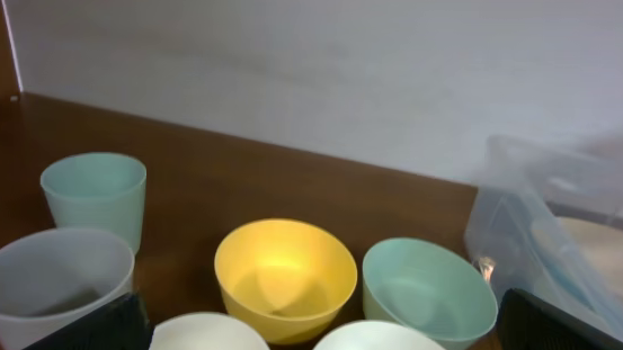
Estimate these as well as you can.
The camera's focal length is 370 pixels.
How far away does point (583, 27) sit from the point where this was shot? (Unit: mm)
503 millimeters
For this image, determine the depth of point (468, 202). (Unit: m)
0.569 meters
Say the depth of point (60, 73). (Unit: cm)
62.4 centimeters
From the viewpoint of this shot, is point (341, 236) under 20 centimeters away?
no
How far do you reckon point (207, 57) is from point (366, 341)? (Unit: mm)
487 millimeters
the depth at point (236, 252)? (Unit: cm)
33.5 centimeters
